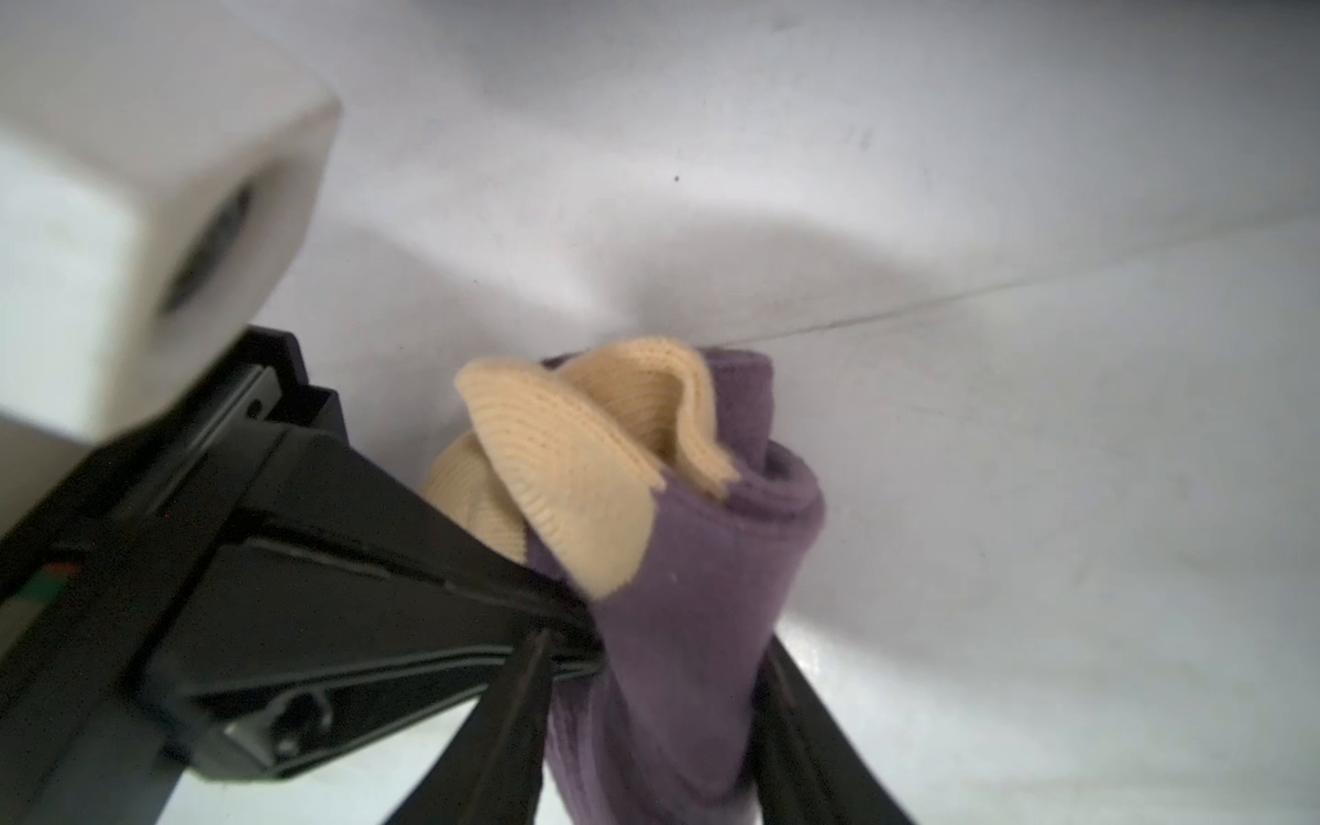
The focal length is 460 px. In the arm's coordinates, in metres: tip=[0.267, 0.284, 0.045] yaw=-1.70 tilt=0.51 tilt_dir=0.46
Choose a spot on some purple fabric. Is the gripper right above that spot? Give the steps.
Purple fabric: at (688, 633)
Where the gripper would land: (637, 653)
Offset right in the image: about 0.012 m
Offset up in the image: about 0.013 m
Image right, in the arm's axes = (cos(yaw), sin(yaw)) = (cos(-1.70), sin(-1.70)) = (-0.129, -0.992)
Image up, in the arm's axes = (-sin(yaw), cos(yaw)) = (0.992, -0.129)
Move = offset right * image right + offset up * image up = 0.012 * (-0.129, -0.992) + 0.013 * (0.992, -0.129) = (0.011, -0.014) m
New position = tip + move = (0.267, 0.284) + (0.011, -0.014) = (0.278, 0.270) m
Length of the move = sqrt(0.011^2 + (-0.014)^2) = 0.018 m
Lined up (within 0.02 m)? 0.018 < 0.02, so yes
